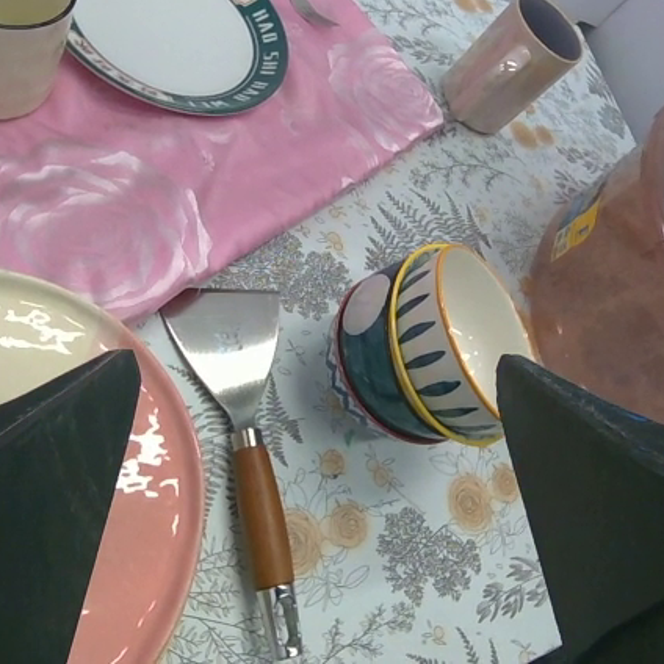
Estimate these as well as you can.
Input: For alignment with the gripper, which side of the frame should the wooden handle at (259, 500) be shifted toward?
Output: right
Input: Tell me: left or right, which way does the white blue-rimmed plate at (174, 25) have to move in this photo to be in line with the gripper?
Output: right
Input: Which way does the wooden handle at (259, 500) have to go in the picture to reach the white blue-rimmed plate at (174, 25)? Up or down?
Output: up
